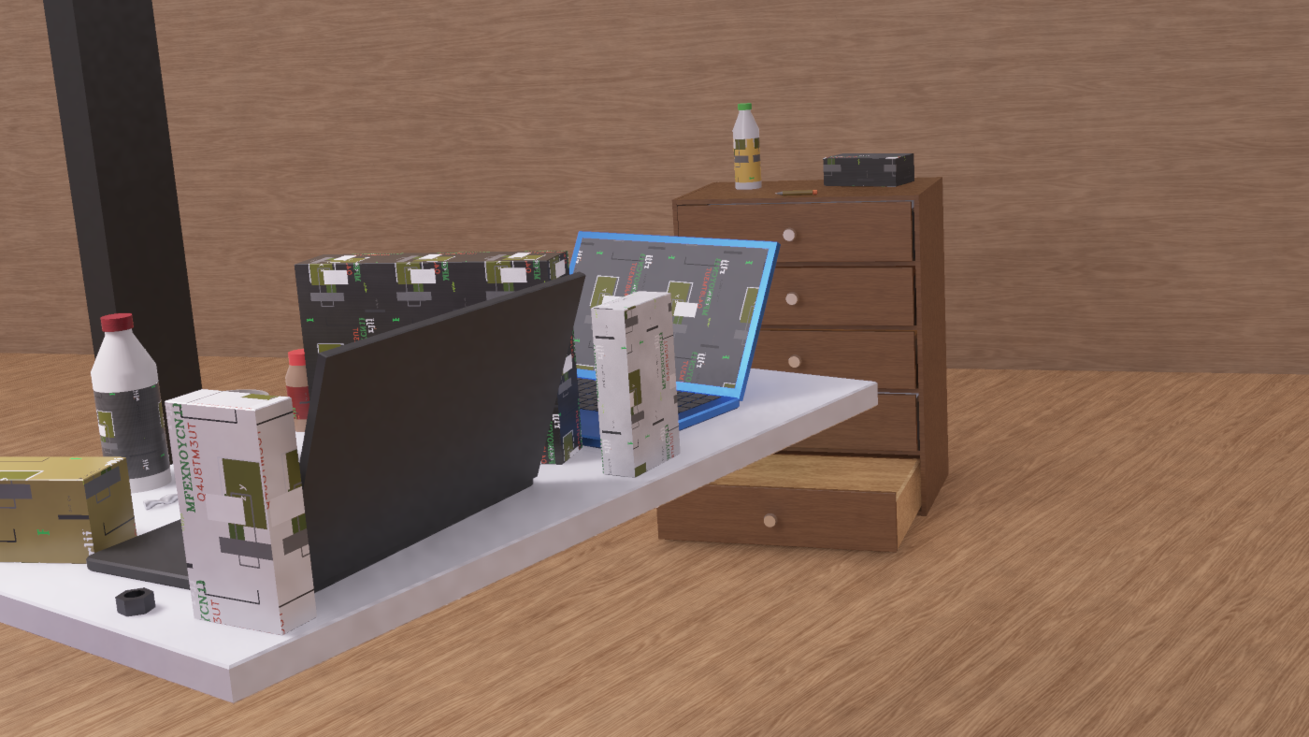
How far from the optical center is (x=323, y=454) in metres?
1.203

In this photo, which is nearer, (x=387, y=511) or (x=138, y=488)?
(x=387, y=511)

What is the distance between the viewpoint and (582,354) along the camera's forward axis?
1.919m

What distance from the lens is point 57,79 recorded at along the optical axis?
2569mm

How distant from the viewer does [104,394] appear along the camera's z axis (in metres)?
1.564

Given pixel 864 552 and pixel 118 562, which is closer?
pixel 118 562

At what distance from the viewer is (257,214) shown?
522.1 cm

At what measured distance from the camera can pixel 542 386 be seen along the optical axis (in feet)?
4.797

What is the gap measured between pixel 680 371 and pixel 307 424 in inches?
27.75

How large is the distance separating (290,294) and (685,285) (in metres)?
3.624

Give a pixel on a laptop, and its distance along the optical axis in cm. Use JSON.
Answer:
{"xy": [409, 433], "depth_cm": 129.8}

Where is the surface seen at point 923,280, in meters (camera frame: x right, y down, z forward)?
(0.551, -0.181, 3.224)

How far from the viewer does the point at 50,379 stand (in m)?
5.209

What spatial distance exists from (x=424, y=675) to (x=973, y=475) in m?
1.458

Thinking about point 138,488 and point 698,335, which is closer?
point 138,488

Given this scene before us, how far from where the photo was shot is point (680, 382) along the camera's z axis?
5.969 feet

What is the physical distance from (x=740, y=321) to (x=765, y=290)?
0.045m

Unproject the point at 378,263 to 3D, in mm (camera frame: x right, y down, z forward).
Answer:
(-280, -107, 1596)
